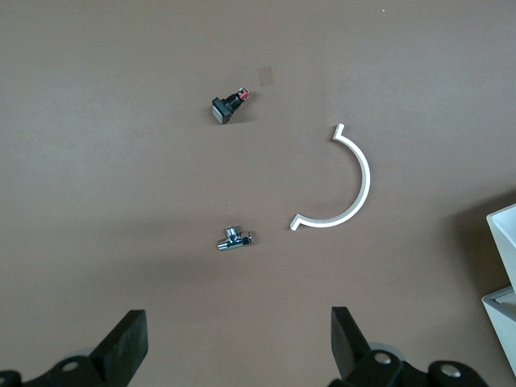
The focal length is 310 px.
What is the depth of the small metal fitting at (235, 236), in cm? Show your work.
Actual size ≈ 5.5 cm
Edge pixels: (220, 240), (250, 233)
Apparent size = √((250 − 220)² + (240 − 233)²) = 31 px
Depth = focal length × actual size ÷ apparent size = 310 × 5.5 ÷ 31 = 55.0 cm
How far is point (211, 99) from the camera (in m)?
0.527
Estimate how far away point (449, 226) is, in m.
0.540
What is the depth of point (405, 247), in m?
0.547
